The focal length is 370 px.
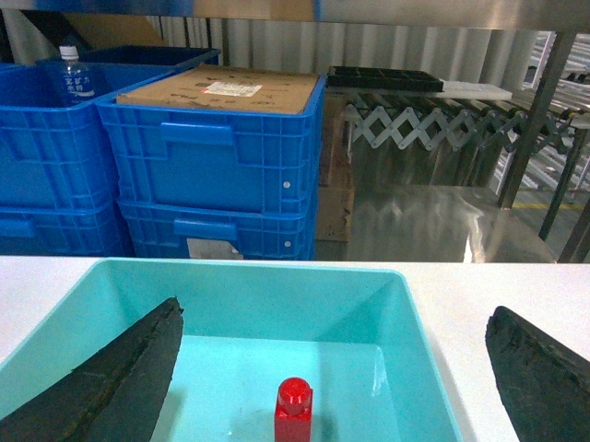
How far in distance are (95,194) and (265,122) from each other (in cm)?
28.7

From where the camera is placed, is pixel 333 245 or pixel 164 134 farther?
pixel 333 245

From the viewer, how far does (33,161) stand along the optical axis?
528mm

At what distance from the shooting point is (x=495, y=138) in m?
1.409

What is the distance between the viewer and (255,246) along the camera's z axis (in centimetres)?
61.0

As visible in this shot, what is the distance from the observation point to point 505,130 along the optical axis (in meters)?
1.397

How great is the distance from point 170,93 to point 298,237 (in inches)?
12.76

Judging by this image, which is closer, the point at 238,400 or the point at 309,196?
the point at 238,400

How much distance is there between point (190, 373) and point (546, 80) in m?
1.250

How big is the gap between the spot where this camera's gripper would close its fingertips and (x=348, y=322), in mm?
307

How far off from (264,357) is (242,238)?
0.250 meters

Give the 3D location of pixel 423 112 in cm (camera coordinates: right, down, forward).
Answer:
(46.5, -44.4, 138.0)

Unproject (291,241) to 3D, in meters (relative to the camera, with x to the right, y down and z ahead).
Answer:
(-0.013, 0.018, 0.602)

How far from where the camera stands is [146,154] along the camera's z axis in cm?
55.1

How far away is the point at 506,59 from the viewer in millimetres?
1843

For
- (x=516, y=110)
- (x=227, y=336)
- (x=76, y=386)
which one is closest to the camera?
(x=76, y=386)

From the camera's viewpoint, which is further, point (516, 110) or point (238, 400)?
point (516, 110)

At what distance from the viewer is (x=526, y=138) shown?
1.163m

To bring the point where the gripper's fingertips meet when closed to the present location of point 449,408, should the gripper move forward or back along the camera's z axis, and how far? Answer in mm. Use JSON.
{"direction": "forward", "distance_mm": 135}

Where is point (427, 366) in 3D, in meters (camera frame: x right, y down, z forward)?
(0.095, 0.100, 0.273)

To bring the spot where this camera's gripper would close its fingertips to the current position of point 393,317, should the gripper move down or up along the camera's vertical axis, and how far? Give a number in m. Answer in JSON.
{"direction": "down", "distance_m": 0.064}

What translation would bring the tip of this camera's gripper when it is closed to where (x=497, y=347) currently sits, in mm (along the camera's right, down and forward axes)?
(42, 7, -6)

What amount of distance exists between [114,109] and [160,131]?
0.240 feet

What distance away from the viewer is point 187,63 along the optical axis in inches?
36.12

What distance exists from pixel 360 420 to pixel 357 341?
89mm

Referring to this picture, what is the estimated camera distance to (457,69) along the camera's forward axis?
1851 mm

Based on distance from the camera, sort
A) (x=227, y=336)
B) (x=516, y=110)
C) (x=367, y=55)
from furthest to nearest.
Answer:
(x=367, y=55), (x=516, y=110), (x=227, y=336)
